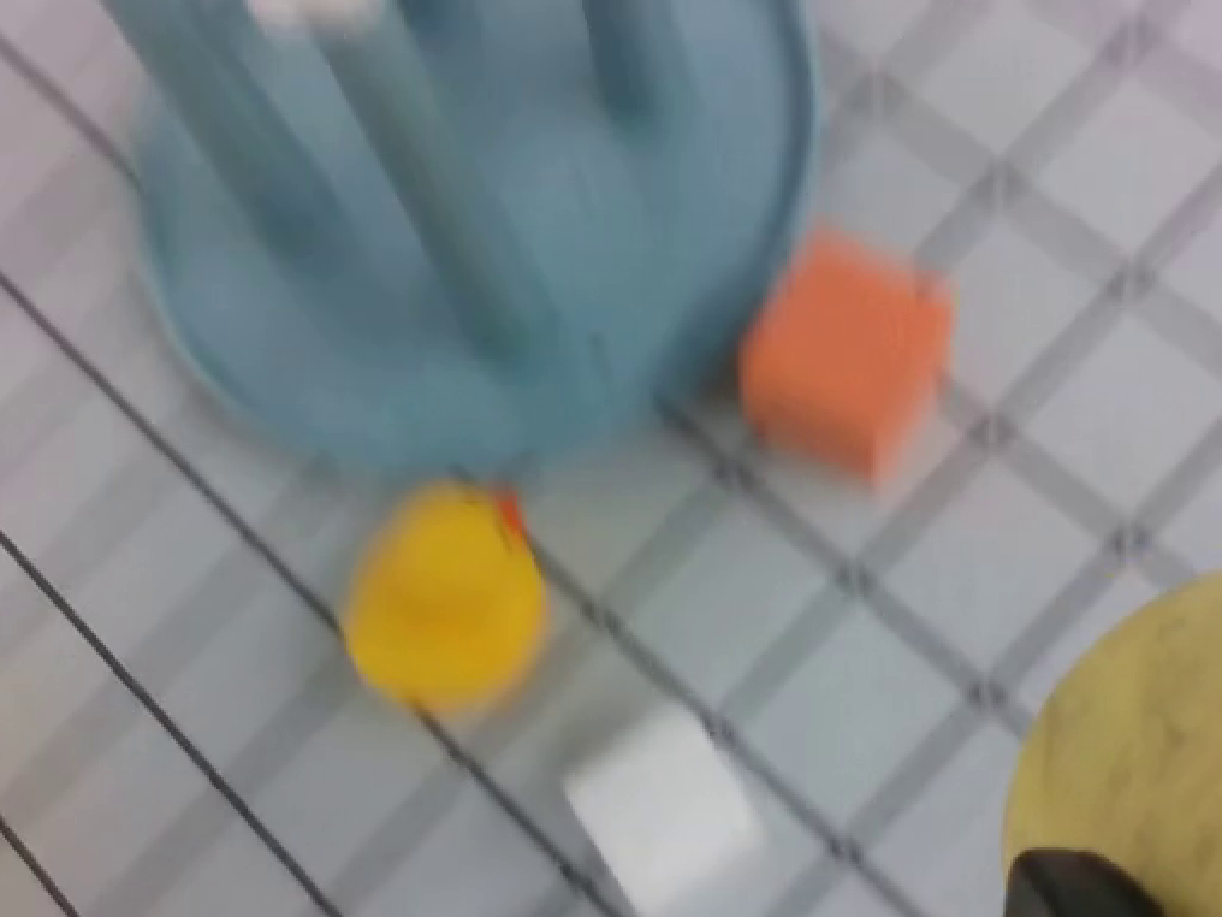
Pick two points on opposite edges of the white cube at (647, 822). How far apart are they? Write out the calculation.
Physical size ≈ 3.5 cm
Edge pixels: (600, 854), (732, 766)
Size in pixels = √((732 − 600)² + (854 − 766)²) = 159 px
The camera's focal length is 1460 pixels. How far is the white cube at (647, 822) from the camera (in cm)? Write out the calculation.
Depth = focal length × physical size / size in pixels = 1460 × 3.5 / 159 = 32.1 cm
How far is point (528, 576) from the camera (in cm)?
34.8
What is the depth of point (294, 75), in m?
0.423
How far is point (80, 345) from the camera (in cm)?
42.1
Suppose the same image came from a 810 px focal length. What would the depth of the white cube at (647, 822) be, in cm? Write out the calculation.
Depth = focal length × physical size / size in pixels = 810 × 3.5 / 159 = 17.8 cm
